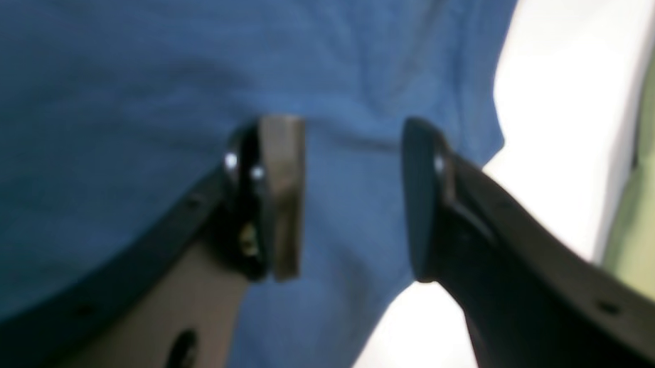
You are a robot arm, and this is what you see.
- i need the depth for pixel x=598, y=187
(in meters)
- That's 0.215 meters.
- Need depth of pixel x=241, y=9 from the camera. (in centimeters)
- Close to 17.1 centimeters.
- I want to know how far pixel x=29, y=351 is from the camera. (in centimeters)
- 5.1 centimeters, roughly.
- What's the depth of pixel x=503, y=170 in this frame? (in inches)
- It's about 7.9 inches away.
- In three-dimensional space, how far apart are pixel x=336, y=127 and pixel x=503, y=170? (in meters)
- Straight line: 0.093 meters.
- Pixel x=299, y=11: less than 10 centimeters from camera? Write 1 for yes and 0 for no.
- 0
